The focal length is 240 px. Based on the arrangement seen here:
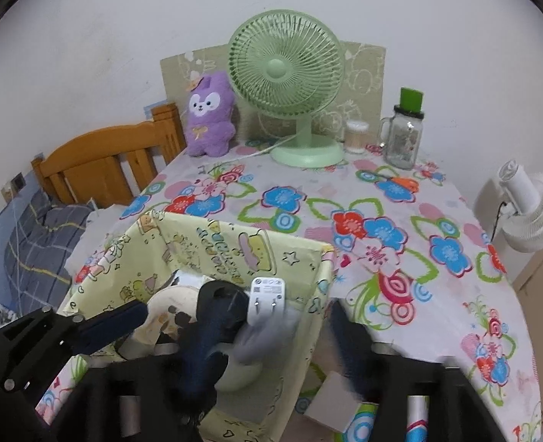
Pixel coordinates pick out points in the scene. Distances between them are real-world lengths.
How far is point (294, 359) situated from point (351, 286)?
16.2cm

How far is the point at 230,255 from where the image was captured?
8.56 inches

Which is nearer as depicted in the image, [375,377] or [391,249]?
[375,377]

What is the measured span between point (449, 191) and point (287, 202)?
1.189 feet

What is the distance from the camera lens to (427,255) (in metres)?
0.28

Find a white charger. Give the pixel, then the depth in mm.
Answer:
(268,294), 183 mm

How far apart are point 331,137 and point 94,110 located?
81.0 centimetres

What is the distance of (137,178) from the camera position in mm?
736

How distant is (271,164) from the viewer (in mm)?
507

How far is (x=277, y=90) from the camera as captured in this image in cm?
36.3

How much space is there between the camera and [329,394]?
0.15 metres

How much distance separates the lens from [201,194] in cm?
43.2

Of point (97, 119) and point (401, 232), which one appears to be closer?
point (401, 232)

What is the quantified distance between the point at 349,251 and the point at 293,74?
0.29m

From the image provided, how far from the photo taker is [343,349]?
0.07 meters

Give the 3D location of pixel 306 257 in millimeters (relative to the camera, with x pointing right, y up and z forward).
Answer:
(28, -29, 185)

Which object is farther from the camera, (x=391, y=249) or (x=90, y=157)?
(x=90, y=157)

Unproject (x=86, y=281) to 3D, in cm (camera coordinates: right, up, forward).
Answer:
(-16.7, -5.0, 15.9)
